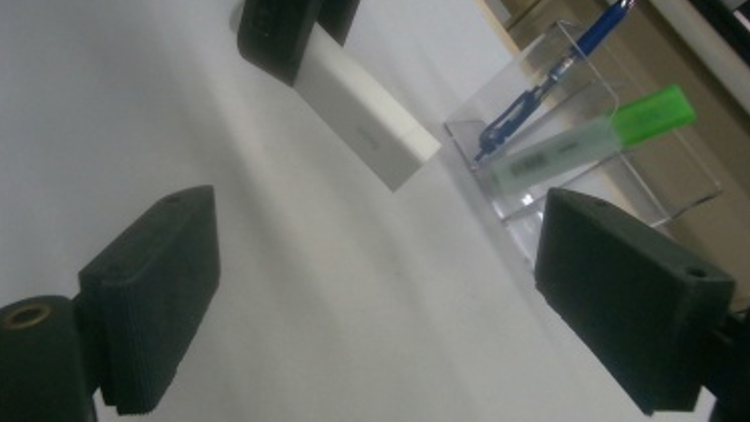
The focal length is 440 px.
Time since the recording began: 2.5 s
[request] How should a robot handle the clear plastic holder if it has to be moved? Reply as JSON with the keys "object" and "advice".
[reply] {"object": "clear plastic holder", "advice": "Grip it gently so the plastic doesn't crack, and keep it level so nothing falls out."}
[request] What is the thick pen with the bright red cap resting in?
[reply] The cap is green, not red; it's in a clear holder.
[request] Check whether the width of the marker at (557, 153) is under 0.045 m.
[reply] yes
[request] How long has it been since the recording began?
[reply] It has been 2.5 s since the recording began.
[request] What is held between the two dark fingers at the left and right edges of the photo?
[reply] Nothing is held between them; they are open and empty.
